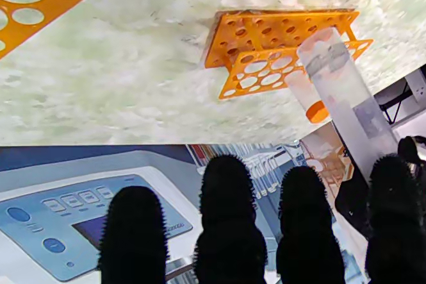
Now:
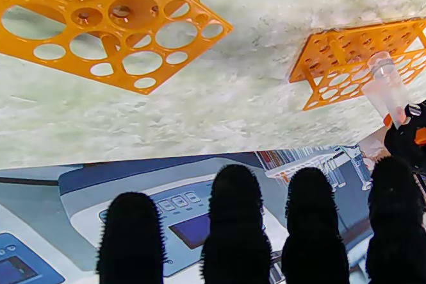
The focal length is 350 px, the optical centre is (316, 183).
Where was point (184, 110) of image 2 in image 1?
[76, 90]
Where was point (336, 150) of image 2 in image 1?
[277, 149]
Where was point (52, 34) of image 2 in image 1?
out of view
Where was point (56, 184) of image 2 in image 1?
out of view
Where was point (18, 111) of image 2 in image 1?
out of view
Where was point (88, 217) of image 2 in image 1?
out of view
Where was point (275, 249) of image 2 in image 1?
hidden
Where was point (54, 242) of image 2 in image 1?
out of view
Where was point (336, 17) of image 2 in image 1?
out of view
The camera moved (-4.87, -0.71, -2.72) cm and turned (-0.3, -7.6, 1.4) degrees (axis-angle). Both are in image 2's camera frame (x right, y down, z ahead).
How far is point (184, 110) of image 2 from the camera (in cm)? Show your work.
Match in image 1: (76, 90)
Lens distortion: small
Corrected for the turn = (76, 90) rotated by (0.3, 7.6, -1.4) degrees = (137, 100)
Disparity in x = 137 - 184 = -47 px
Pixels from centre = 137 - 316 = -179 px
Depth = (focal length * move right - pixels from centre * move ahead) / disparity = (350 * (-4.87) - (-179) * (-2.72)) / (-47) = (-1704.5 - 486.88) / (-47) = -2191.38 / (-47) = 46.6 cm
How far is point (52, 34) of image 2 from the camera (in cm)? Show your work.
Match in image 1: out of view, so can't triangulate
Estimated depth ~ 20.5 cm
